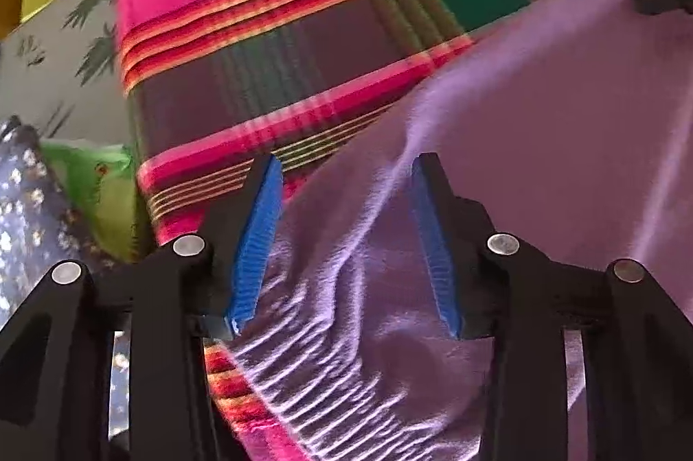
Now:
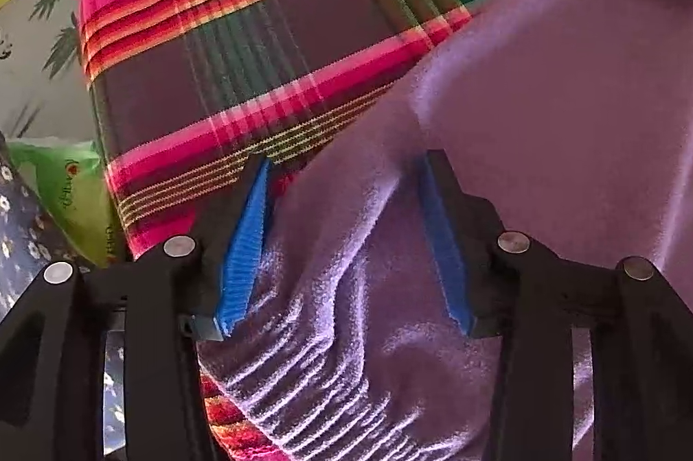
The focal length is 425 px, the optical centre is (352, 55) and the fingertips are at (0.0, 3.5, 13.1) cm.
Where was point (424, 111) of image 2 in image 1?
[425, 123]
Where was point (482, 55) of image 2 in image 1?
[481, 75]
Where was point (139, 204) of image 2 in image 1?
[170, 199]
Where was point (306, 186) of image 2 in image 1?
[313, 190]
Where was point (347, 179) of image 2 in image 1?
[351, 183]
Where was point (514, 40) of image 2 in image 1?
[512, 63]
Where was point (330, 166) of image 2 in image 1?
[336, 172]
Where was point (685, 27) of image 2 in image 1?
[684, 50]
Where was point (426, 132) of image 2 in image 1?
[425, 142]
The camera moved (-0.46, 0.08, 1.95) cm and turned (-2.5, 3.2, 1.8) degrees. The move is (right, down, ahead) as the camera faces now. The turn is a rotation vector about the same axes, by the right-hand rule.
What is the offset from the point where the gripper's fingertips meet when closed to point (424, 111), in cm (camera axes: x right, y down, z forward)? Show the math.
In image 1: (425, 123)
Lens distortion: small
Without the rotation = (425, 123) rotated by (2.5, -3.2, -1.8) degrees = (402, 102)
Shift in x = 402 − 424 = -22 px
Pixels from centre = 402 − 352 = 50 px
Depth = (focal length × move right − pixels from centre × move ahead) / shift = (425 × (-0.46) − 50 × 1.95) / (-22) = (-195.5 − 97.5) / (-22) = -293 / (-22) = 13.3 cm
Right of the camera = (x − centre x) × depth / focal length = (424 − 352) × 13.3 / 425 = 2.3 cm
Down from the camera = (y − centre y) × depth / focal length = (111 − 55) × 13.3 / 425 = 1.8 cm
Offset = (right, down, depth) − fingertips = (2.3, 1.8, 13.3) − (0.0, 3.5, 13.1) = (2.3, -1.7, 0.2) cm
Between the fingers? maybe
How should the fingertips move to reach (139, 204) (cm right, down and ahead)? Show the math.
In image 1: (170, 199)
Lens distortion: too large to triangulate
Estimated depth ≈ 12.2 cm
Right of the camera ≈ -7.1 cm
Down from the camera ≈ 4.9 cm
Offset = (right, down, depth) − fingertips = (-7.1, 4.9, 12.2) − (0.0, 3.5, 13.1) = (-7.1, 1.4, -0.9) cm
Between the fingers? no
